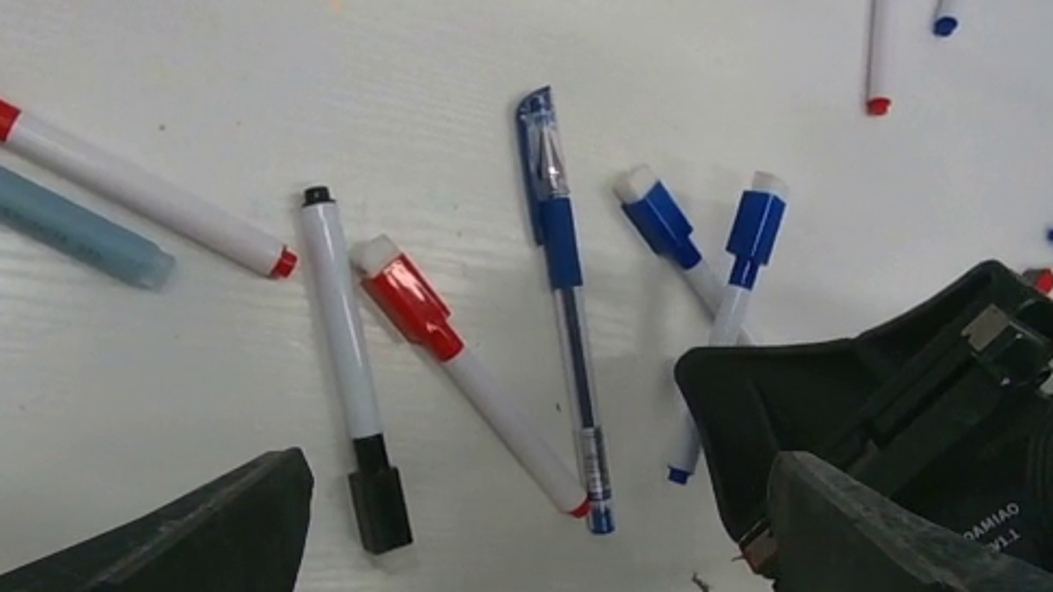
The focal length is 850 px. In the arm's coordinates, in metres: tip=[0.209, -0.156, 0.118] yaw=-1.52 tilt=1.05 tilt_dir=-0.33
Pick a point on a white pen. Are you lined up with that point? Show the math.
White pen: pixel (375, 484)
Going straight down, the gripper lands at: (340, 449)
Gap right in the image ≈ 0.007 m
Gap up in the image ≈ -0.010 m
Image right, in the arm's axes = (cos(yaw), sin(yaw)) = (cos(-1.52), sin(-1.52)) = (0.051, -0.999)
Image up, in the arm's axes = (-sin(yaw), cos(yaw)) = (0.999, 0.051)
Move = gap right × image right + gap up × image up = 0.007 × (0.051, -0.999) + (-0.010) × (0.999, 0.051) = (-0.010, -0.008) m
Goal = tip + move = (0.209, -0.156) + (-0.010, -0.008) = (0.199, -0.164) m
Distance to move = √((-0.010)² + (-0.008)²) = 0.013 m
Lined up (within 0.02 m)? 0.013 < 0.02, so yes
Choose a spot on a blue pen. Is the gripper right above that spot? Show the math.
Blue pen: pixel (538, 142)
Going straight down, the gripper lands at: (340, 449)
Gap right in the image ≈ 0.062 m
Gap up in the image ≈ 0.097 m
Image right, in the arm's axes = (cos(yaw), sin(yaw)) = (cos(-1.52), sin(-1.52)) = (0.051, -0.999)
Image up, in the arm's axes = (-sin(yaw), cos(yaw)) = (0.999, 0.051)
Move = gap right × image right + gap up × image up = 0.062 × (0.051, -0.999) + 0.097 × (0.999, 0.051) = (0.100, -0.057) m
Goal = tip + move = (0.209, -0.156) + (0.100, -0.057) = (0.309, -0.213) m
Distance to move = √(0.100² + (-0.057)²) = 0.115 m
Lined up (within 0.02 m)? 0.115 ≥ 0.02, so no
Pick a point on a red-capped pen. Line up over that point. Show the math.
Red-capped pen: pixel (395, 282)
Going straight down, the gripper lands at: (340, 449)
Gap right in the image ≈ 0.012 m
Gap up in the image ≈ 0.046 m
Image right, in the arm's axes = (cos(yaw), sin(yaw)) = (cos(-1.52), sin(-1.52)) = (0.051, -0.999)
Image up, in the arm's axes = (-sin(yaw), cos(yaw)) = (0.999, 0.051)
Move = gap right × image right + gap up × image up = 0.012 × (0.051, -0.999) + 0.046 × (0.999, 0.051) = (0.047, -0.010) m
Goal = tip + move = (0.209, -0.156) + (0.047, -0.010) = (0.256, -0.166) m
Distance to move = √(0.047² + (-0.010)²) = 0.048 m
Already lined up (within 0.02 m)? 0.048 ≥ 0.02, so no
